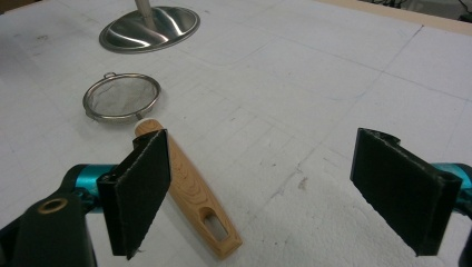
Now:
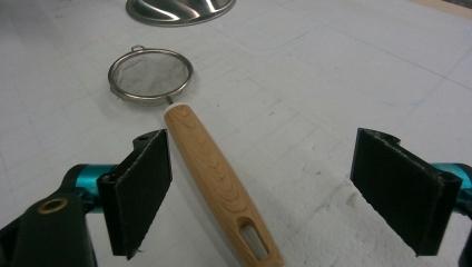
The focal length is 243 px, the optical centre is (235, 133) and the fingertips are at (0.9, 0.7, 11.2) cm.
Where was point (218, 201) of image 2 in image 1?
[183, 197]
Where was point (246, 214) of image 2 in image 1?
[207, 204]
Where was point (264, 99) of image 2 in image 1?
[226, 107]
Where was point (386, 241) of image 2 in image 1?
[333, 215]
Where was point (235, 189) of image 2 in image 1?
[197, 185]
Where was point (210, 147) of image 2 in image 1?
[175, 152]
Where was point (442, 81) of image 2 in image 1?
[380, 75]
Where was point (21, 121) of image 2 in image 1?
[4, 151]
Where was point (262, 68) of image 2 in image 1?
[224, 80]
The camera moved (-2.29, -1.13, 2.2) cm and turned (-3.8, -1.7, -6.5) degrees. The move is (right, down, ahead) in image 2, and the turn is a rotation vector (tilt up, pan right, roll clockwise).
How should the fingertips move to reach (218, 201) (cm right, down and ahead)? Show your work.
In image 1: (183, 197)
Lens distortion: small
With the camera's turn undone = (183, 197) rotated by (3.8, 1.7, 6.5) degrees = (185, 174)
Disparity in x = 185 - 218 = -33 px
Pixels from centre = 185 - 235 = -50 px
Depth = (focal length × move right - pixels from centre × move ahead) / disparity = (243 × (-2.29) - (-50) × 2.2) / (-33) = (-556.47 - (-110)) / (-33) = -446.47 / (-33) = 13.5 cm
Right of the camera = (x - centre x) × depth / focal length = (218 - 235) × 13.5 / 243 = -0.9 cm
Down from the camera = (y - centre y) × depth / focal length = (201 - 133) × 13.5 / 243 = 3.8 cm
From the fingertips = (right, down, depth) - fingertips = (-0.9, 3.8, 13.5) - (0.9, 0.7, 11.2) = (-1.8, 3.1, 2.3) cm
Is that point where the fingertips would close? no
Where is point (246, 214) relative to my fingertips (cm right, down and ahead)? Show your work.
In image 1: (207, 204)
Lens distortion: small
With the camera's turn undone = (207, 204) rotated by (3.8, 1.7, 6.5) degrees = (208, 184)
Disparity in x = 208 - 246 = -38 px
Pixels from centre = 208 - 235 = -27 px
Depth = (focal length × move right - pixels from centre × move ahead) / disparity = (243 × (-2.29) - (-27) × 2.2) / (-38) = (-556.47 - (-59.4)) / (-38) = -497.07 / (-38) = 13.1 cm
Right of the camera = (x - centre x) × depth / focal length = (246 - 235) × 13.1 / 243 = 0.6 cm
Down from the camera = (y - centre y) × depth / focal length = (214 - 133) × 13.1 / 243 = 4.4 cm
From the fingertips = (right, down, depth) - fingertips = (0.6, 4.4, 13.1) - (0.9, 0.7, 11.2) = (-0.3, 3.7, 1.9) cm
Is that point where the fingertips would close? no
